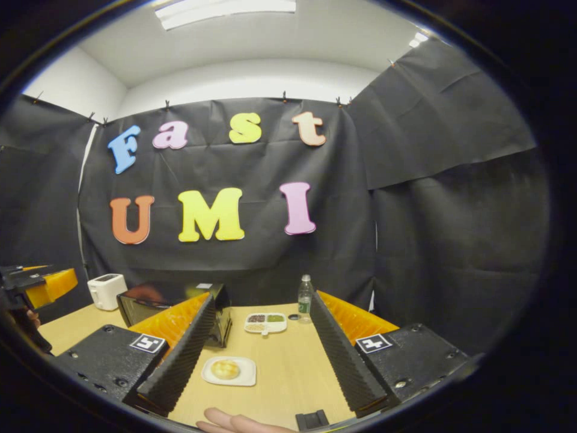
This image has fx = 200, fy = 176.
Tell me how far into the scene the point at (335, 128) sits, measured from the camera.
[A] 109.2 centimeters
[B] 195.8 centimeters
[C] 34.0 centimeters
[D] 61.0 centimeters
[A]
Depth of the point at (235, 339) from the viewer?
[A] 86.2 centimeters
[B] 51.5 centimeters
[B]
What's the depth to the point at (341, 200)?
[A] 106.1 centimeters
[B] 70.2 centimeters
[A]
